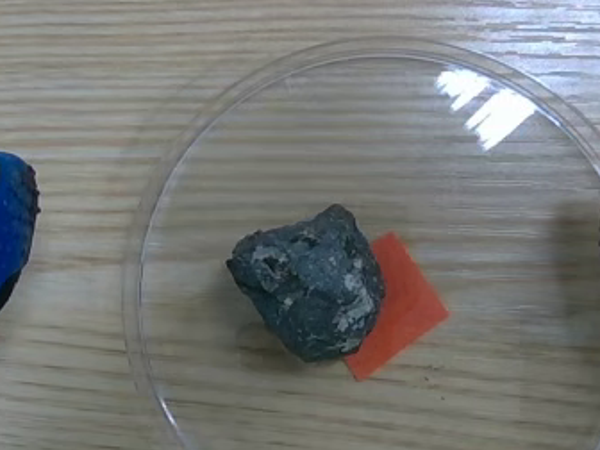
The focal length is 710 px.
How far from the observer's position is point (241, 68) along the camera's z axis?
5.25 inches

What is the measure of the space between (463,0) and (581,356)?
68 millimetres

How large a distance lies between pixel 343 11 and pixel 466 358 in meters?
0.07

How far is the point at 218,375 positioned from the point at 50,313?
0.113ft

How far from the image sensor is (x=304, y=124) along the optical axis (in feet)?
0.43

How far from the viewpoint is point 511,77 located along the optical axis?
132 mm

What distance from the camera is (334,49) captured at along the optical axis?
0.436 feet

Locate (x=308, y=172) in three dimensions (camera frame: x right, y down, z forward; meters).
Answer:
(0.001, -0.010, 0.132)

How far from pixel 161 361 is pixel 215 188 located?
0.03m

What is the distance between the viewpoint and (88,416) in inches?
5.18

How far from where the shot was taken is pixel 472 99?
132 mm

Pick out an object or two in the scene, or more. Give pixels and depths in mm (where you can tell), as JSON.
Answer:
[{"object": "clear dish", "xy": [502, 418]}, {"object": "grey rock", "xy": [309, 291], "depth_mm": 118}]

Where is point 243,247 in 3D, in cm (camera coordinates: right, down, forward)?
(-1.0, 0.4, 12.1)

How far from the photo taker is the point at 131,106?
0.440 ft

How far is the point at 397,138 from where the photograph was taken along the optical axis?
0.431 ft
